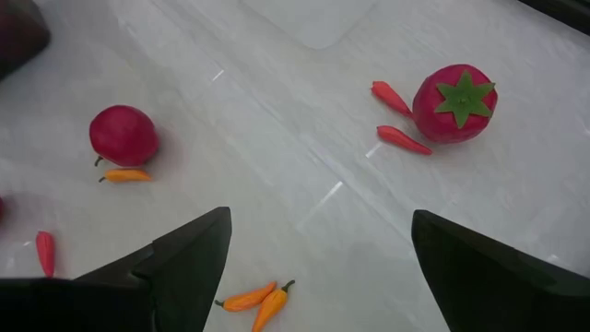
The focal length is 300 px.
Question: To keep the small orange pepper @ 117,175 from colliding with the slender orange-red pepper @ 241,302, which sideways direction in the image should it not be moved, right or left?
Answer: right

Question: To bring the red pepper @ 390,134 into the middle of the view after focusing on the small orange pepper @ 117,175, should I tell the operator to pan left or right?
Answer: right

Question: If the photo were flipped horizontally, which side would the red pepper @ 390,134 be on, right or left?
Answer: left

